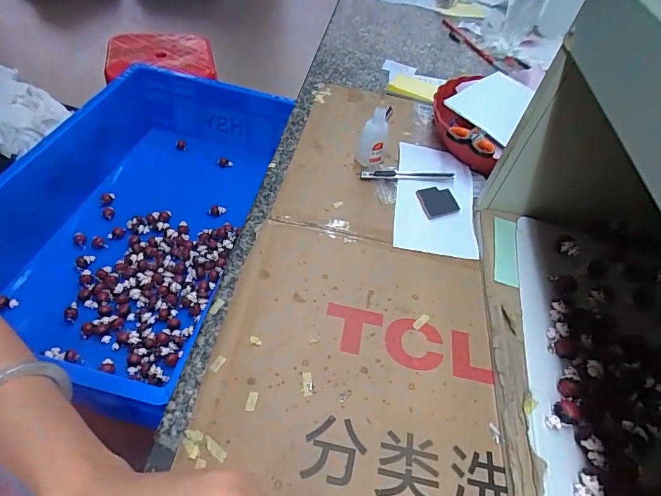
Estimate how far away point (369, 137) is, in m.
0.52
